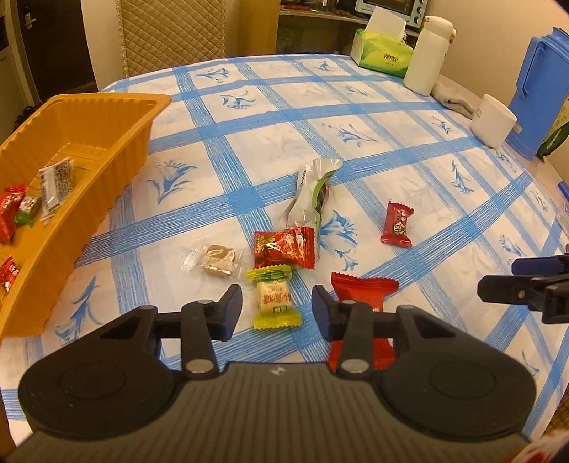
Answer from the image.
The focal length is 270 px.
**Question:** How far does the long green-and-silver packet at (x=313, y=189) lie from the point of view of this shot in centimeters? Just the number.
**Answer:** 21.7

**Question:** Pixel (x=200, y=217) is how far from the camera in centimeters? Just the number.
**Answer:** 22.1

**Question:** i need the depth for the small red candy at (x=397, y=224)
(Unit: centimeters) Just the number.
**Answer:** 21.8

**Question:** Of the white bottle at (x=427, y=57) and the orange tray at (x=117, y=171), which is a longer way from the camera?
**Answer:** white bottle

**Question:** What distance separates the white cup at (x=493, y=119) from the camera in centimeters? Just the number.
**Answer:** 34.2

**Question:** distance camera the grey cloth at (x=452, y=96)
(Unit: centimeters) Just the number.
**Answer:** 43.4

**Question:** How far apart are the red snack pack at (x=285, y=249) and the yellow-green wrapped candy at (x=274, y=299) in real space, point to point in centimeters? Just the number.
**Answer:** 3.5

